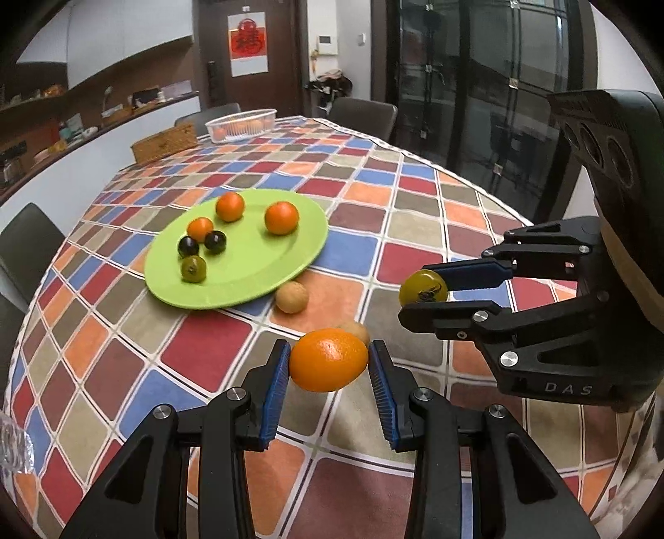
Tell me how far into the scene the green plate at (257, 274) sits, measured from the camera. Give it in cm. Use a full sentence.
From the look of it, the green plate at (257, 274) is 24 cm from the camera.

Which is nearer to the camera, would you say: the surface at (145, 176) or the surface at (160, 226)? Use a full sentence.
Of the surface at (145, 176) and the surface at (160, 226), the camera is closer to the surface at (160, 226).

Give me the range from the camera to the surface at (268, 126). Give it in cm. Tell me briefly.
The depth of the surface at (268, 126) is 74 cm.

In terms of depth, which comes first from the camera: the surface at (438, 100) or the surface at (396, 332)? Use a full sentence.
Of the two, the surface at (438, 100) and the surface at (396, 332), the one nearest the camera is the surface at (396, 332).

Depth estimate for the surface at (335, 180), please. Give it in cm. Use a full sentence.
The surface at (335, 180) lies at roughly 41 cm from the camera.

